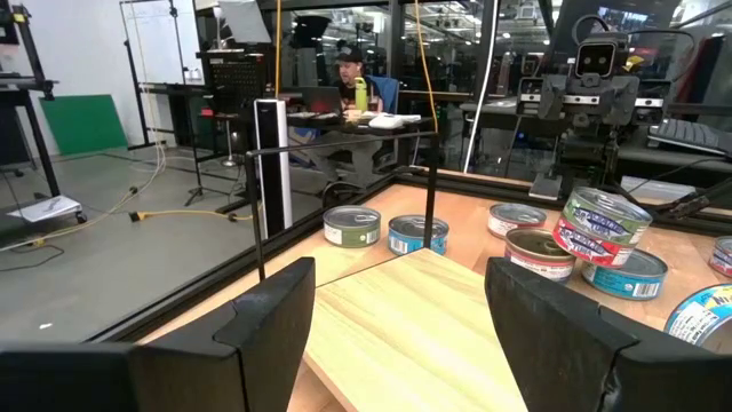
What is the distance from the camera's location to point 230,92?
2.452 m

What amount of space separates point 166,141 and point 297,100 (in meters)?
3.052

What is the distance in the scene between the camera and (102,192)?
3.504 meters

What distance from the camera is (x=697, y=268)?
500 millimetres

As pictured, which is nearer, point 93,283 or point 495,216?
point 495,216

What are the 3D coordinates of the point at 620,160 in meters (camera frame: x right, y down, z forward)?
(0.640, -0.124, 0.936)

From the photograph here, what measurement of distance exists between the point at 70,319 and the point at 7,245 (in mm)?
1316

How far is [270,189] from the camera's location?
7.414 feet

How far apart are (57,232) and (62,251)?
374mm

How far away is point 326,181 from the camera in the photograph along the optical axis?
394.9 centimetres

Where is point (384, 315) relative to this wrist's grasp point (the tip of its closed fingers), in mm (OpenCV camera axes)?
(3, 72, 208)

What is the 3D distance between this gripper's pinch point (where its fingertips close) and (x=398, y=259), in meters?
0.302

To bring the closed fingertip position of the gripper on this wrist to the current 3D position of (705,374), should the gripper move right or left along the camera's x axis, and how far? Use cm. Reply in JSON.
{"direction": "right", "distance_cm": 3.1}

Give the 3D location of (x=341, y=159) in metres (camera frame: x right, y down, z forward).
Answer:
(-0.266, -0.468, 3.490)

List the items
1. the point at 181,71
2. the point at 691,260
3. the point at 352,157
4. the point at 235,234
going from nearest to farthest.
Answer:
the point at 691,260 < the point at 235,234 < the point at 352,157 < the point at 181,71

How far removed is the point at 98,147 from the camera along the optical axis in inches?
181.43

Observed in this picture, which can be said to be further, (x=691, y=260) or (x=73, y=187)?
(x=73, y=187)

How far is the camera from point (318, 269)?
47.4 cm

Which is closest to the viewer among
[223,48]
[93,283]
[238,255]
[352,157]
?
[238,255]

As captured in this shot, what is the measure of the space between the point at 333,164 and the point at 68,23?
343.5 centimetres

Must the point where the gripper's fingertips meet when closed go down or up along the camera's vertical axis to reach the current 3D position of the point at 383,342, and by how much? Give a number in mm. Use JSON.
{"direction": "down", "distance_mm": 84}

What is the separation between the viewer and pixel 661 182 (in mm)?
900

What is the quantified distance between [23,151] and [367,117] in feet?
11.662

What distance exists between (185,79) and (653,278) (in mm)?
4549

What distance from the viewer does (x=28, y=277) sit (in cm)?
215.4

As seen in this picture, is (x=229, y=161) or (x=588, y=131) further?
(x=229, y=161)

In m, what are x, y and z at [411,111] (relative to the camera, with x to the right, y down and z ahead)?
(0.377, -0.889, 3.364)
